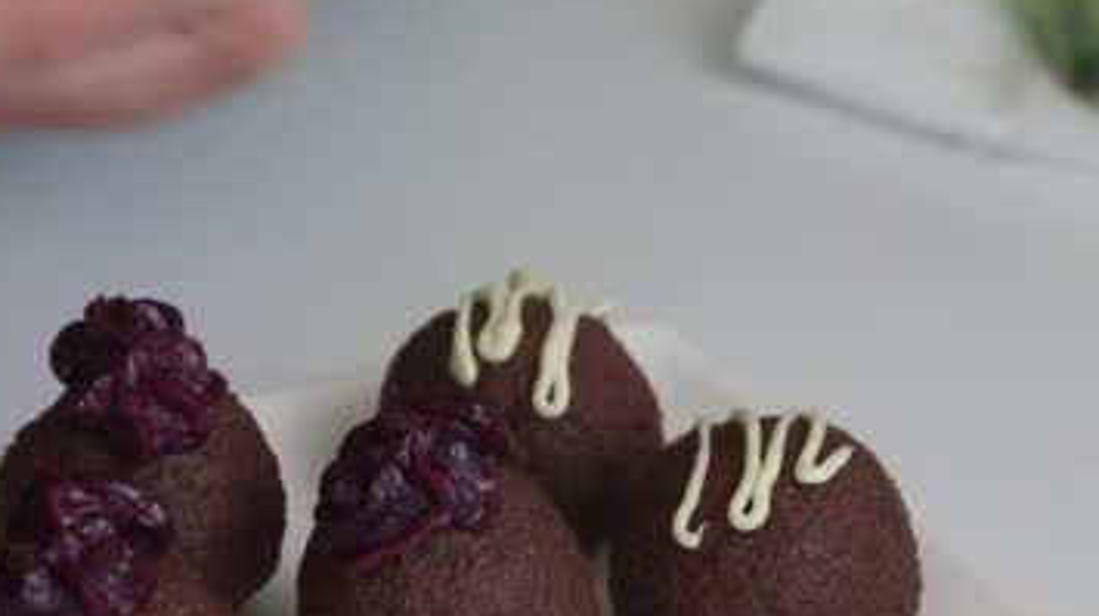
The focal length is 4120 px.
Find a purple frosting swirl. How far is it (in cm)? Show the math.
Pixel: (410, 481)
Endpoints: (317, 537), (503, 425)
Size in the image = sqrt((503 - 317)^2 + (537 - 425)^2) = 217 px
True size: about 2.9 cm
Distance = focal length * true size / size in the image = 4120 * 2.9 / 217 = 55.1 cm
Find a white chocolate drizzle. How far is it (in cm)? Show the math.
Pixel: (756, 472)
Endpoints: (673, 524), (828, 431)
Size in the image = sqrt((828 - 673)^2 + (524 - 431)^2) = 181 px
True size: about 2.5 cm
Distance = focal length * true size / size in the image = 4120 * 2.5 / 181 = 56.9 cm
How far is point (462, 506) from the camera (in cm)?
55.0
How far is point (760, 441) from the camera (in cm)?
56.4
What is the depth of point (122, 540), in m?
0.537
